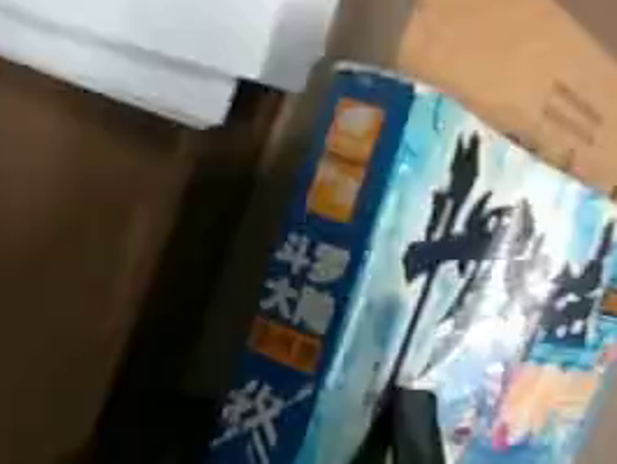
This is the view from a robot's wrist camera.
In the comparison between the spot at pixel <33, 267> and the book at <495, 314>, the closer to the camera is the spot at pixel <33, 267>.
Straight-line distance, the book at <495, 314> to the spot at pixel <93, 388>: 71 mm.
Comparing how far the spot at pixel <613, 356> and the spot at pixel <93, 388> are from the camera, the nearer is the spot at pixel <93, 388>.
Relative to the camera, the spot at pixel <592, 451> sits at a depth of 425 mm.
The spot at pixel <61, 363> appears at a camera distance of 147 mm.
The spot at pixel <483, 186> appears at a camera distance of 143 mm.
A straight line from the spot at pixel <61, 363> to the spot at pixel <613, 356> would be 146 mm long.
